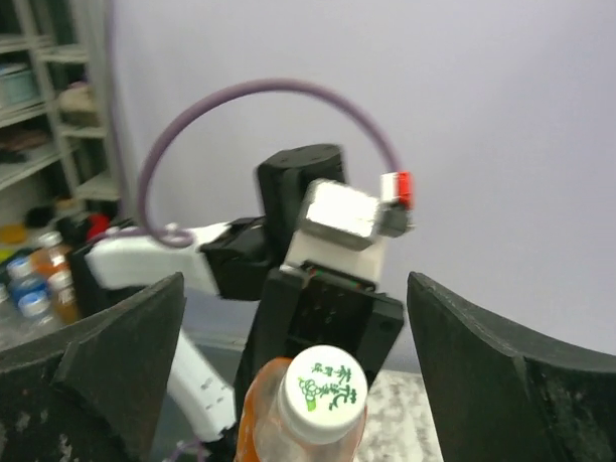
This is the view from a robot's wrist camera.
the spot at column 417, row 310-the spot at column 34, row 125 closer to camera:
the spot at column 417, row 310
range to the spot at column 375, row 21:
0.538 m
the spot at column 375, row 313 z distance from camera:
0.222 m
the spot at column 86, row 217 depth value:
2.475 m
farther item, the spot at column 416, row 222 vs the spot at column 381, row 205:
the spot at column 416, row 222
